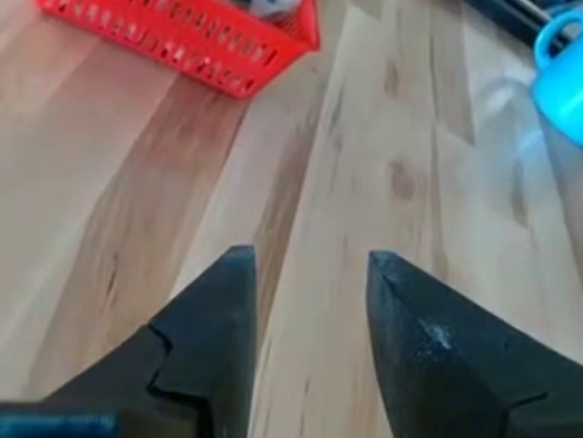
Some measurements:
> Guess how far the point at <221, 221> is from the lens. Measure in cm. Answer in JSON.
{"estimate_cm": 29.3}
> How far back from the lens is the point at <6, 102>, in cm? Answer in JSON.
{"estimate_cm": 26.3}
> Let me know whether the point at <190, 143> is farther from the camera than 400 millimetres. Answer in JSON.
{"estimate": false}
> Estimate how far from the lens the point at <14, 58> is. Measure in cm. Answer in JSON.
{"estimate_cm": 28.0}
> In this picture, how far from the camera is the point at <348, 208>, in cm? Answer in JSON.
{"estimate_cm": 35.3}
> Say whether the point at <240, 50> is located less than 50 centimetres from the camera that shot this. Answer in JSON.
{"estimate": true}
